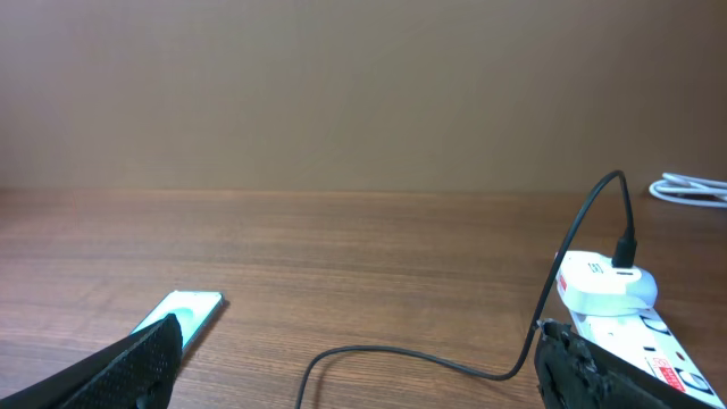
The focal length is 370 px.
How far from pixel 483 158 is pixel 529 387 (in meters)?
0.388

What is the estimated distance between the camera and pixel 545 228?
1.644ft

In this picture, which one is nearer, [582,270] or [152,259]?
[582,270]

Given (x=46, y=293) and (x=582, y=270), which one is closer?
(x=582, y=270)

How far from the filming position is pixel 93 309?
1.334 ft

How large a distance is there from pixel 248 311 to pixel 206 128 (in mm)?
402

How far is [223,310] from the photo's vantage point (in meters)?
0.392

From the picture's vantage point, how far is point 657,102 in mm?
521

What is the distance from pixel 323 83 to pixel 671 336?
0.523m

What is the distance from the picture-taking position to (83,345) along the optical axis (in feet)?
1.171

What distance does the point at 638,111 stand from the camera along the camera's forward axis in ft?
1.740

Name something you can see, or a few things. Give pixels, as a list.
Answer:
- cable [471, 372]

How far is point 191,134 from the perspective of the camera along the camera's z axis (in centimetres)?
67.1

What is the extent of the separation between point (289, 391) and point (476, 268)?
0.247 metres

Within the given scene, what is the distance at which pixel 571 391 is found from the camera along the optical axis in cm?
8.1

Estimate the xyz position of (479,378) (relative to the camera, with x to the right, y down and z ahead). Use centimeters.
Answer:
(9.7, 14.1, 29.5)

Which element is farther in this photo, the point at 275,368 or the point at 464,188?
the point at 464,188

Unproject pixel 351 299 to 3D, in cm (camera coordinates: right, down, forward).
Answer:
(-0.9, 10.3, 39.6)
